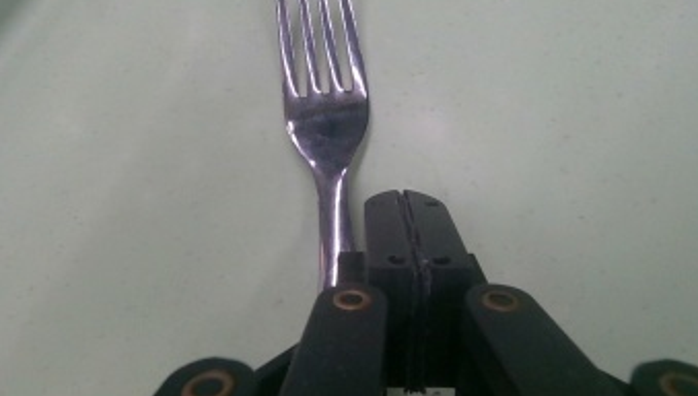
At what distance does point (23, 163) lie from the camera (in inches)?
5.27

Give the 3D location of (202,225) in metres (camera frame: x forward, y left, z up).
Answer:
(0.123, 0.040, -0.008)

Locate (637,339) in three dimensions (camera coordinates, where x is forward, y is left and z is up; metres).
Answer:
(0.104, -0.069, -0.034)

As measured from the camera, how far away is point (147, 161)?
13.0 centimetres

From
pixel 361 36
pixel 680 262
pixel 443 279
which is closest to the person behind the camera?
pixel 443 279

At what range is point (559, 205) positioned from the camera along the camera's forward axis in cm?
11.4

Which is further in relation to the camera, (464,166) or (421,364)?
(464,166)

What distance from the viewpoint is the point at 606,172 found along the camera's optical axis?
0.115 metres

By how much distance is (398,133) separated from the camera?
0.124 metres

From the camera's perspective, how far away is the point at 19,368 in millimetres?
117

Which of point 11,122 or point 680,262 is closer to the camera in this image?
point 680,262

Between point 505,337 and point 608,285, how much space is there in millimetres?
64

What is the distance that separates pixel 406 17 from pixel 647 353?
4.31 inches

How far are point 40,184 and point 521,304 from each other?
13.5 cm

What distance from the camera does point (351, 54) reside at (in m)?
0.132

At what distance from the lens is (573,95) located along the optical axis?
122 mm

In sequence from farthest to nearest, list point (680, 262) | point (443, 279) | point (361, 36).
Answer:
point (361, 36) > point (680, 262) > point (443, 279)

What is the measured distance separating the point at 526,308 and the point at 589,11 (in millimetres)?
103

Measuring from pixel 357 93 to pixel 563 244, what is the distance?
0.224 ft

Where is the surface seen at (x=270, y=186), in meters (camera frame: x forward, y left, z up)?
(0.124, 0.022, 0.003)

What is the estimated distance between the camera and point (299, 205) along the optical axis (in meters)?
0.121

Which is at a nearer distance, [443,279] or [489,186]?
[443,279]

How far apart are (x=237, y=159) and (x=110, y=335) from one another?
57mm
